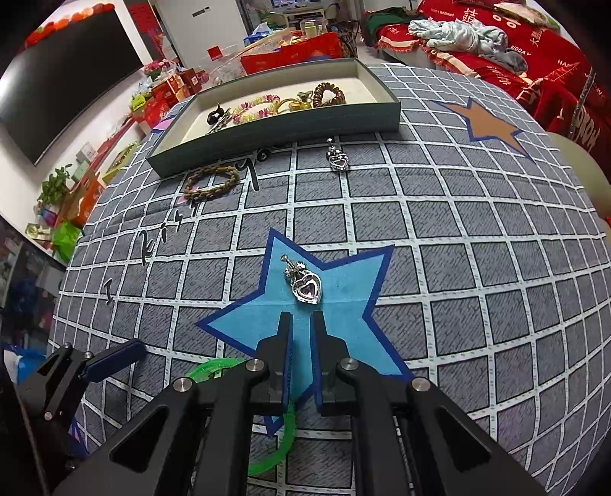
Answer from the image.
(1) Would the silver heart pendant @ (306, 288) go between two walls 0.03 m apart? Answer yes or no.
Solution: yes
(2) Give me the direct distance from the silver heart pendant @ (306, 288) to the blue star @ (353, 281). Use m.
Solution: 0.029
